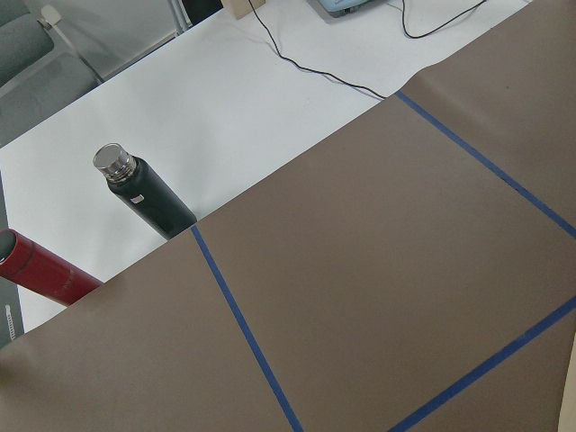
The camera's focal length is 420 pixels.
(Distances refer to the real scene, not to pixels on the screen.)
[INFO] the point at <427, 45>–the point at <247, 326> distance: 69.1 centimetres
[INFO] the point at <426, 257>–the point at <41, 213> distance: 83.6 centimetres
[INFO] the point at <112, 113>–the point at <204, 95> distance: 25.4 centimetres
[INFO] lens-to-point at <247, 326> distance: 55.9 centimetres
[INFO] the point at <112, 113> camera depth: 105.9 centimetres
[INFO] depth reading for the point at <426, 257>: 53.9 centimetres
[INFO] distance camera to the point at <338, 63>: 92.6 centimetres
